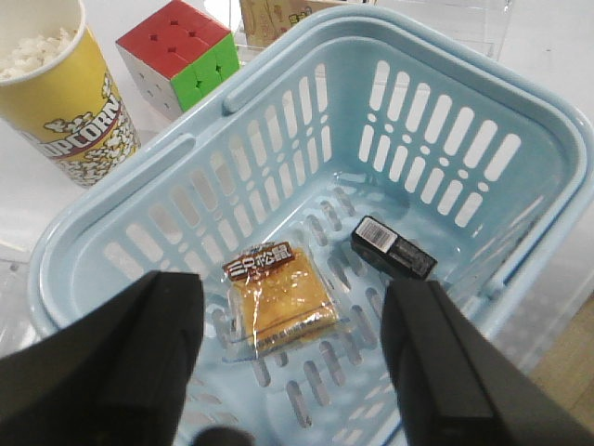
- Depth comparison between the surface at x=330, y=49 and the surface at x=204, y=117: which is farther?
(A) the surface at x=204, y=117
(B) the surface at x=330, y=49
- (B)
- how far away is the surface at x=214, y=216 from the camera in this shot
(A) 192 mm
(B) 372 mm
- (B)
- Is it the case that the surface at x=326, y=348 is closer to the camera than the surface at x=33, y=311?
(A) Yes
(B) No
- (B)
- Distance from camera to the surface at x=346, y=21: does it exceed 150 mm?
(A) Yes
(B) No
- (A)
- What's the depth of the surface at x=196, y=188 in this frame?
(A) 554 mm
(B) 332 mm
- (B)
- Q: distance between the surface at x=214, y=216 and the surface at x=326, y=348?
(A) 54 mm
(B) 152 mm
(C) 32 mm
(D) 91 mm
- (B)
